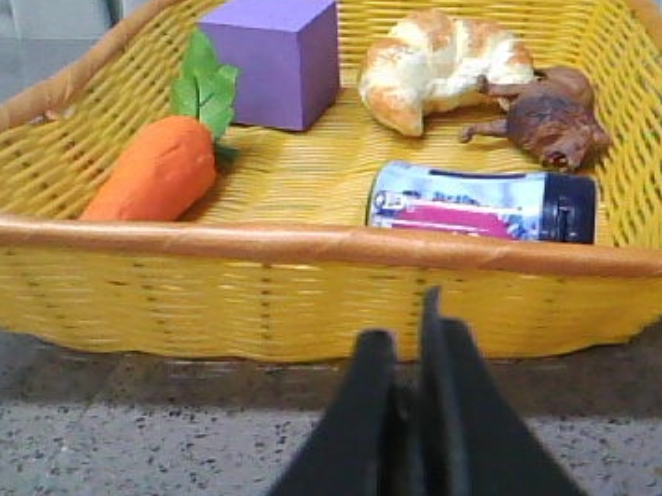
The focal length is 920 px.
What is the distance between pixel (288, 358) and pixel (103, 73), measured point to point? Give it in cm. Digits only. 22.9
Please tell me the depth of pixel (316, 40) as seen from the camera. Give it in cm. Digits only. 50.0
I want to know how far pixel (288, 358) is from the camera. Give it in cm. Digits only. 30.8
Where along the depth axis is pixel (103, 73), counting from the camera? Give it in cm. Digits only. 47.0
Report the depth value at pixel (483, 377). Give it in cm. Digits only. 9.8
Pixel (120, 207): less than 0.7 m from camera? yes
